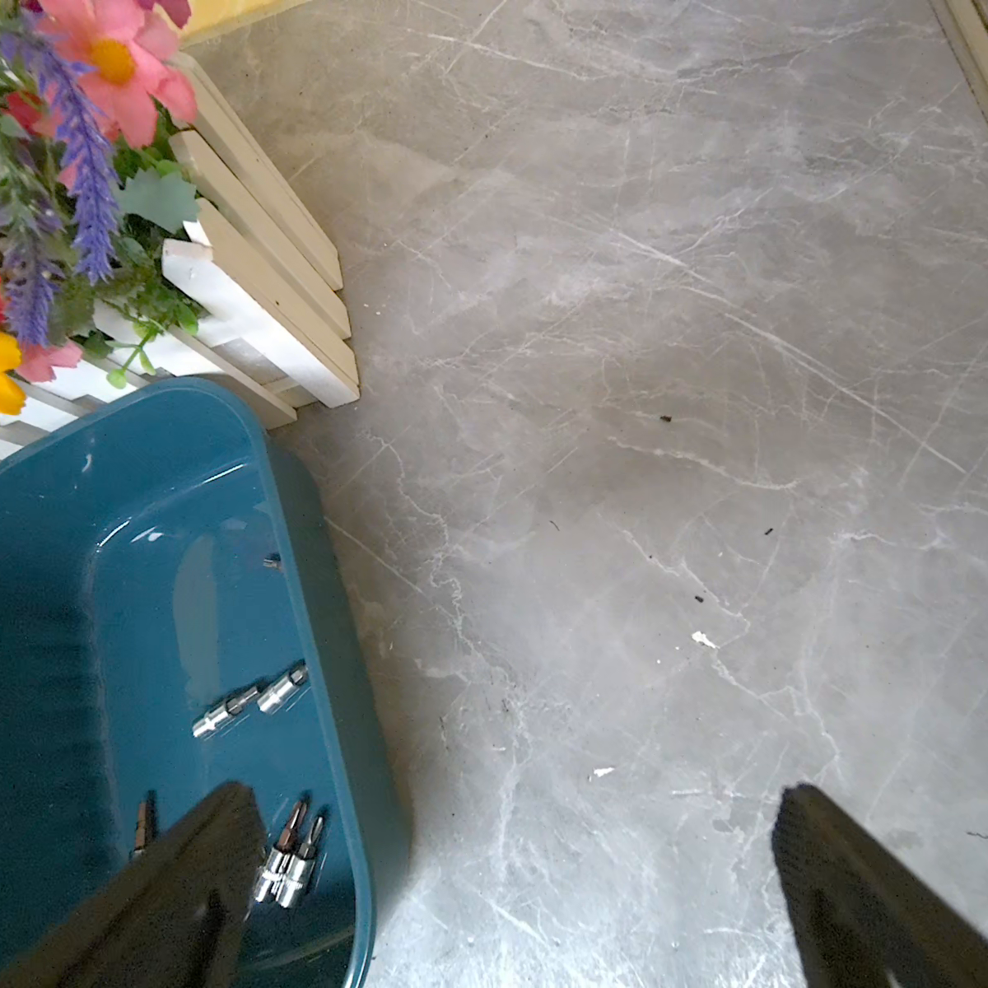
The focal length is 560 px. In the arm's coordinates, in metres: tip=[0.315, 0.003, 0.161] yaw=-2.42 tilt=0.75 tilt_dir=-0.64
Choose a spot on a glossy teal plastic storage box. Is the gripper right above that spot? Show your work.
Glossy teal plastic storage box: pixel (114, 602)
Going straight down, the gripper lands at: (578, 720)
Offset right in the image ≈ -0.246 m
Offset up in the image ≈ 0.049 m
Image right, in the arm's axes = (cos(yaw), sin(yaw)) = (cos(-2.42), sin(-2.42)) = (-0.751, -0.661)
Image up, in the arm's axes = (-sin(yaw), cos(yaw)) = (0.661, -0.751)
Move = offset right × image right + offset up × image up = -0.246 × (-0.751, -0.661) + 0.049 × (0.661, -0.751) = (0.217, 0.126) m
New position = tip + move = (0.315, 0.003) + (0.217, 0.126) = (0.532, 0.129) m
Distance to move = √(0.217² + 0.126²) = 0.251 m
Lined up (within 0.02 m)? 0.251 ≥ 0.02, so no
